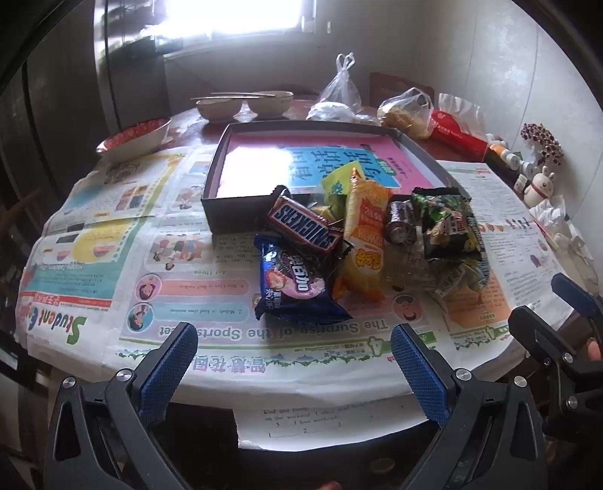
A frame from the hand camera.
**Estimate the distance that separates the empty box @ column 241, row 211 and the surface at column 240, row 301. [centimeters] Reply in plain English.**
The real-world distance between the empty box @ column 241, row 211 and the surface at column 240, row 301 is approximately 7.9 cm.

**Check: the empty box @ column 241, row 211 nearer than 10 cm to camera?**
no

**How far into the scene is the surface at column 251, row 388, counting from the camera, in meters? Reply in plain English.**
The surface at column 251, row 388 lies at roughly 0.124 m from the camera.

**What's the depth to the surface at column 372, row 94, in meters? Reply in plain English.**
Measured from the camera, the surface at column 372, row 94 is 0.972 m away.

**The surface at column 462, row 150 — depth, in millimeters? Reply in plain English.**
The range from the camera to the surface at column 462, row 150 is 433 mm.

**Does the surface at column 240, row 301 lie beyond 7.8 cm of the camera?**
yes

